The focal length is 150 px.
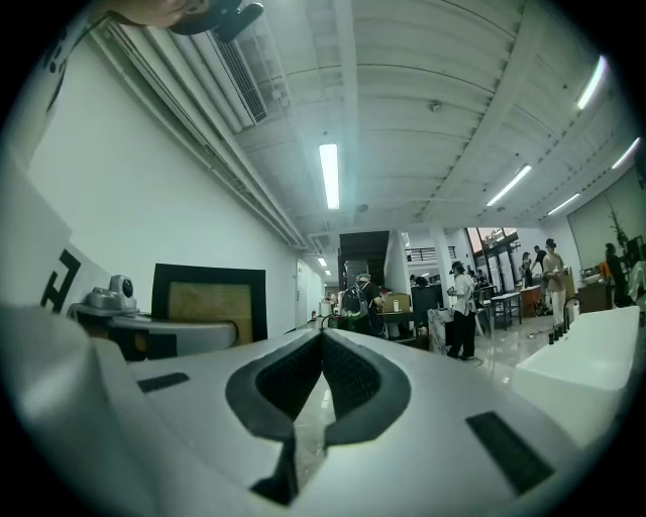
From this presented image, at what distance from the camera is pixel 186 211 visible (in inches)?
45.23

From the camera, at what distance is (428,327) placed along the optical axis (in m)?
2.401

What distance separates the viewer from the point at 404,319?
7.017 ft

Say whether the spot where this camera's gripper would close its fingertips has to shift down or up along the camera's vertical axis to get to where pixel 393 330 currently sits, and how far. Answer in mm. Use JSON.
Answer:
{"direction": "down", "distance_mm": 1400}

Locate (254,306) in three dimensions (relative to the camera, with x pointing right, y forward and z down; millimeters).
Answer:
(-67, 141, 50)

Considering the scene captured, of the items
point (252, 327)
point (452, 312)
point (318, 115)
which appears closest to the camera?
point (252, 327)

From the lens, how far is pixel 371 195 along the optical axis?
245.5 centimetres

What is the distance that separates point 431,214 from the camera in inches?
102.31

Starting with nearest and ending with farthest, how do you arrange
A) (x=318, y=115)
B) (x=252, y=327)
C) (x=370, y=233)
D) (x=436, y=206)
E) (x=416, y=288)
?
(x=252, y=327), (x=318, y=115), (x=436, y=206), (x=416, y=288), (x=370, y=233)

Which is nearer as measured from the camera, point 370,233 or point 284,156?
point 284,156

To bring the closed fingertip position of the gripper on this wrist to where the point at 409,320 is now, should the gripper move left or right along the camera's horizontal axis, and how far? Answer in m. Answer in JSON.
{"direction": "right", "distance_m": 1.394}

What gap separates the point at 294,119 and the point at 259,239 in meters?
1.868

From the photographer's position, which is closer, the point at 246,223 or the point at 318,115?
the point at 318,115

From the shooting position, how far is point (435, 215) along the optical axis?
2.921m

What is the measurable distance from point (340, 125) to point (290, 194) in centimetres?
134.7

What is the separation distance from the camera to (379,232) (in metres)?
3.546

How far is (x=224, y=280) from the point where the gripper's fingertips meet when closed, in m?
0.095

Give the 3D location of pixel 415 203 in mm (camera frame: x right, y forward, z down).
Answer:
(1836, 2635, -1042)

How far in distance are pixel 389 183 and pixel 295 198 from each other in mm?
1572

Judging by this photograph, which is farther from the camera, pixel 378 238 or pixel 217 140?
pixel 378 238

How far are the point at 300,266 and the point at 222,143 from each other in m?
3.723

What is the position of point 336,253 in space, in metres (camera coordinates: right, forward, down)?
(0.468, 4.853, -0.078)

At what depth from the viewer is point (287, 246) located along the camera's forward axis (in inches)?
146.94

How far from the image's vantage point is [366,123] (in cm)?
127.7

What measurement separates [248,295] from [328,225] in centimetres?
338.8

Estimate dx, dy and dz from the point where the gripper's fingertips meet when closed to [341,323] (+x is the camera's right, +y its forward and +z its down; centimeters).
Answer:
(46.8, 327.5, 152.5)

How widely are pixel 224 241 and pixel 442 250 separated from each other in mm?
3907
